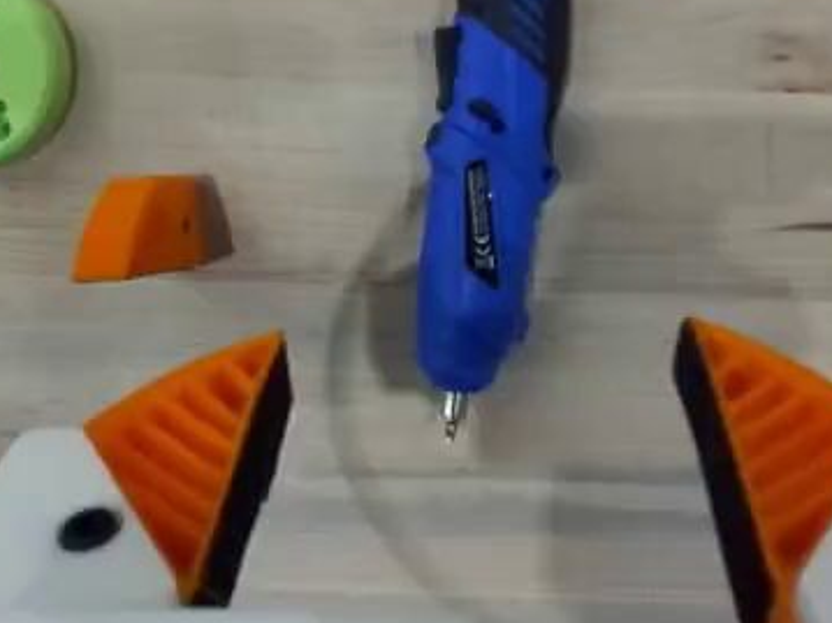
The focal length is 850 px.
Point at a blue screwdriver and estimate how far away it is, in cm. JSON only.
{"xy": [504, 42], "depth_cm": 33.5}
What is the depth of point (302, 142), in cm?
37.8
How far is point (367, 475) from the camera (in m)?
0.393
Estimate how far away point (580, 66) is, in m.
0.373
